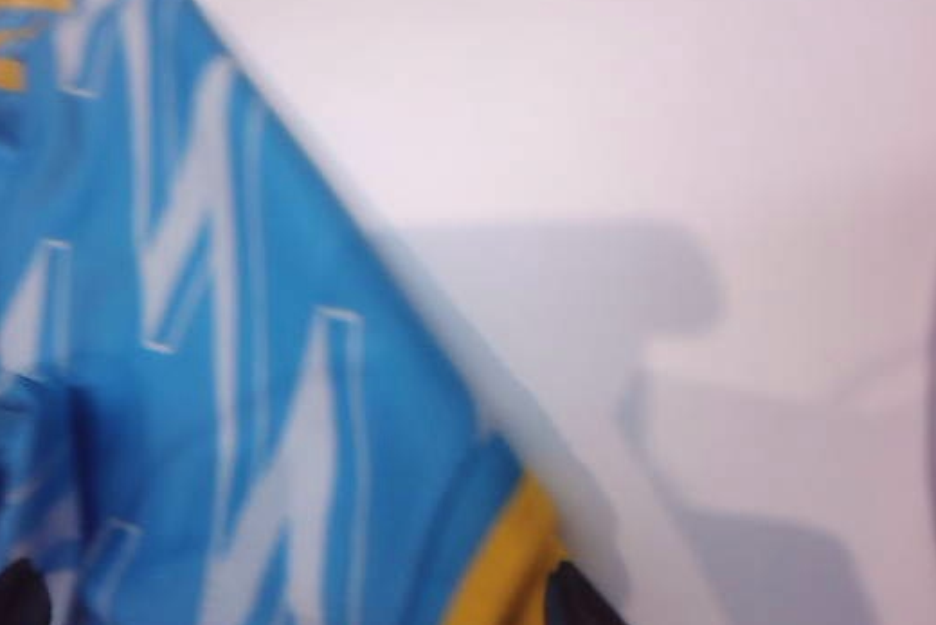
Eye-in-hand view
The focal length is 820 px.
<question>Estimate the camera's range to the jersey.
A) 0.242 m B) 0.368 m C) 0.105 m D) 0.159 m</question>
<answer>A</answer>
<question>What is the lateral distance, with direction, from the gripper tips to the jersey?
A) 0.073 m to the left B) 0.073 m to the right</question>
<answer>A</answer>
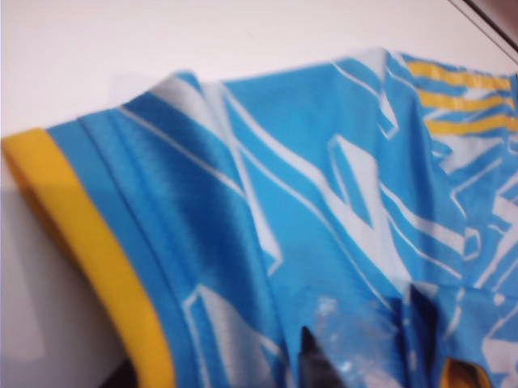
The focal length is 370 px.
<question>Estimate the camera's range to the soccer jersey.
A) 0.164 m B) 0.358 m</question>
<answer>A</answer>
<question>What is the lateral distance, with direction, from the gripper tips to the soccer jersey?
A) 0.040 m to the right B) 0.040 m to the left</question>
<answer>A</answer>
